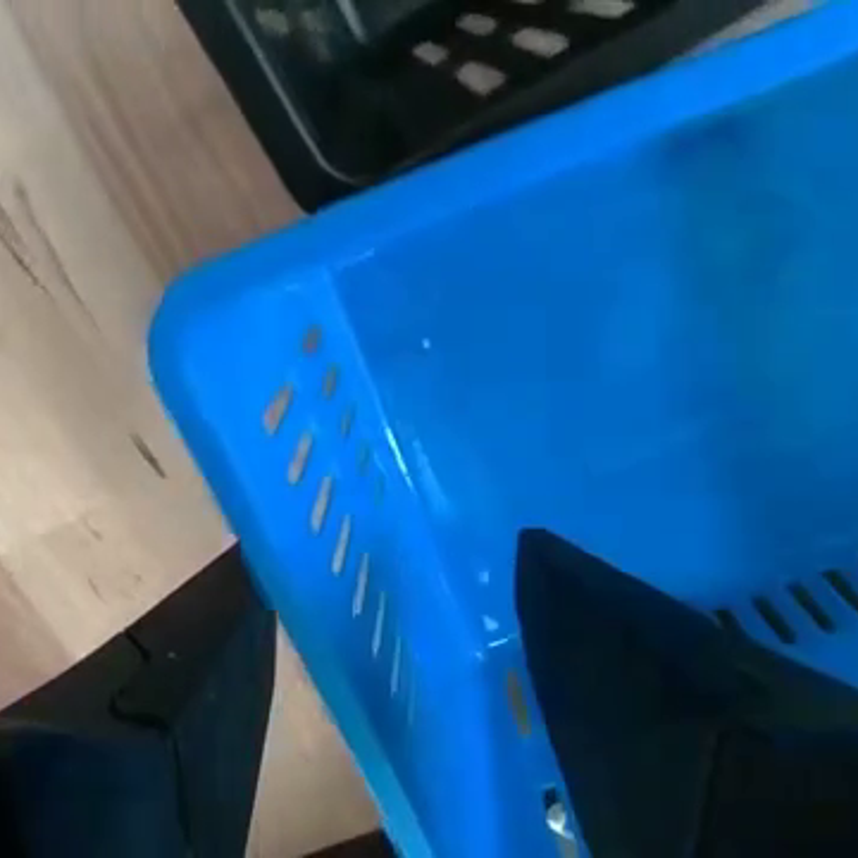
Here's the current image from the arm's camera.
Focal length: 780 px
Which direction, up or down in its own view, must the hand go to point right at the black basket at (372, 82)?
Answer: up
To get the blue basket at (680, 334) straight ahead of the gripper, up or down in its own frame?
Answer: up
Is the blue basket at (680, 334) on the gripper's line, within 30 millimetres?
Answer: No
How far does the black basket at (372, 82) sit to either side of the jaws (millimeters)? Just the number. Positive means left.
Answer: 5
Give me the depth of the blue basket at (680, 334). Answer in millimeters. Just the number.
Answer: 134
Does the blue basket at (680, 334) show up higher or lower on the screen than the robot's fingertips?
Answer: Higher
